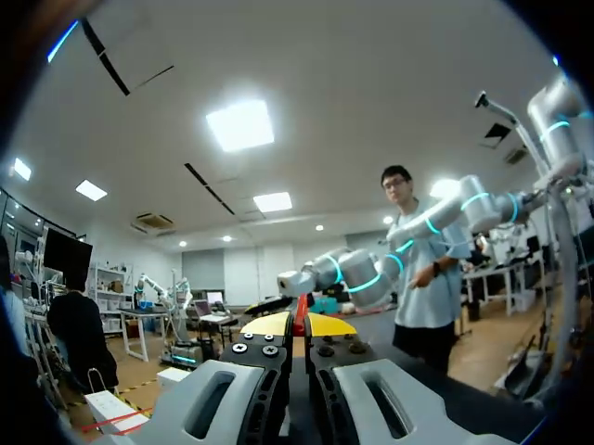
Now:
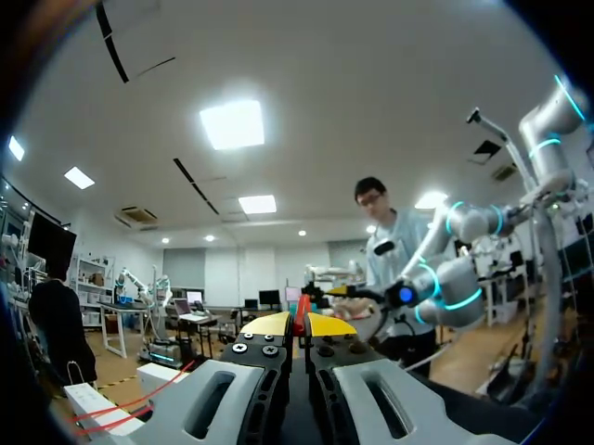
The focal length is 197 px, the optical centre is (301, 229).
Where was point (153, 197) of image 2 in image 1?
[167, 202]
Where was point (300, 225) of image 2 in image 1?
[317, 220]
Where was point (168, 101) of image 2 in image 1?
[173, 108]
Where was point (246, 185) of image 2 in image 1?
[259, 184]
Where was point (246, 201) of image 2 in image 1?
[261, 200]
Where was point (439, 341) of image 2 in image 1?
[459, 332]
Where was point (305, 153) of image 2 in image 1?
[316, 148]
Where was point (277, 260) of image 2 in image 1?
[296, 256]
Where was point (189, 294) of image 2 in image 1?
[210, 295]
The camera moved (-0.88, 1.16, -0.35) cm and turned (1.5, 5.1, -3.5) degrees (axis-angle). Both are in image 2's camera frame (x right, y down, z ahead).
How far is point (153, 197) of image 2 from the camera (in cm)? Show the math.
Match in image 1: (167, 202)
Lens distortion: too large to triangulate
Depth ≈ 261.7 cm
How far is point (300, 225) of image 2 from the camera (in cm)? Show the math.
Match in image 1: (317, 220)
Lens distortion: small
Corrected for the turn = (317, 220) rotated by (-1.5, -5.1, 3.5) degrees = (300, 226)
Parallax in y = 226 - 225 = 1 px, too small to triangulate
Depth ≈ 420.7 cm
